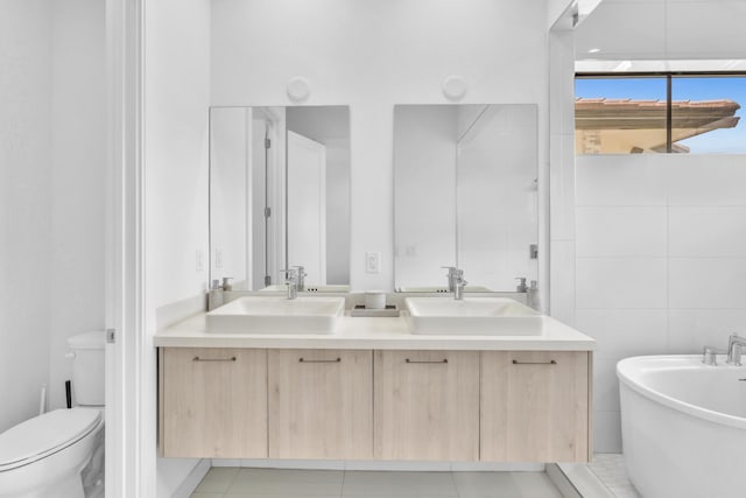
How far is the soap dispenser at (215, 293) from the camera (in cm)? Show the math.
Opposite edges: (214, 279), (214, 309)
Real span ≈ 15.5 cm
Span in pixels = 309 - 279 = 30 px
Focal length ≈ 440 px
Depth = focal length * real span / span in pixels = 440 * 15.5 / 30 = 227.3 cm
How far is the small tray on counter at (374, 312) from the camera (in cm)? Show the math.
Opposite edges: (350, 311), (399, 311)
Real span ≈ 24.3 cm
Span in pixels = 399 - 350 = 49 px
Depth = focal length * real span / span in pixels = 440 * 24.3 / 49 = 218.2 cm
